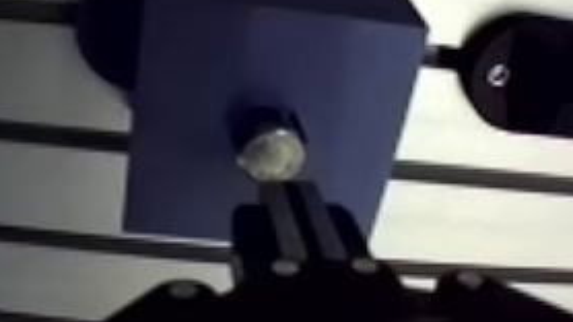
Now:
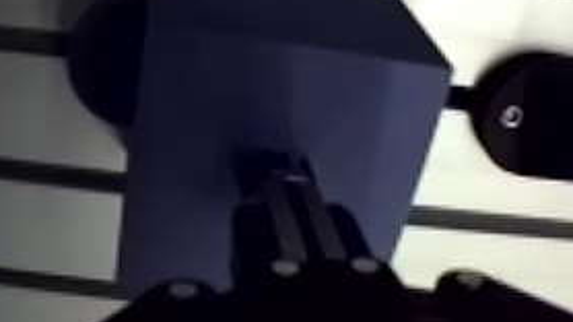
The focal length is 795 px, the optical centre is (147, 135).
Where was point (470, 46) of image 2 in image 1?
[456, 8]
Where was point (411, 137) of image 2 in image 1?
[392, 95]
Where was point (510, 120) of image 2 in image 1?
[496, 79]
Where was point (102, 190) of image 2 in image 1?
[108, 150]
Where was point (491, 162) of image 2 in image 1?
[478, 117]
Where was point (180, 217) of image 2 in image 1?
[180, 172]
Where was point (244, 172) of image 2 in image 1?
[237, 129]
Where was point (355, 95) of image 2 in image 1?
[338, 56]
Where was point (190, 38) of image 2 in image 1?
[184, 6]
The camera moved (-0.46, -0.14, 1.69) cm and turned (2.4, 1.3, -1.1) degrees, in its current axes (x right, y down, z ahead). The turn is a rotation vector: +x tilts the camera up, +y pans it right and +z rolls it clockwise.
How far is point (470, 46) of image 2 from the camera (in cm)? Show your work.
Same point in image 1: (456, 8)
Lens distortion: too large to triangulate
Depth by eye ≈ 25.0 cm
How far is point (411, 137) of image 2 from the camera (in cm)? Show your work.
Same point in image 1: (392, 95)
Lens distortion: too large to triangulate
Depth by eye ≈ 18.8 cm
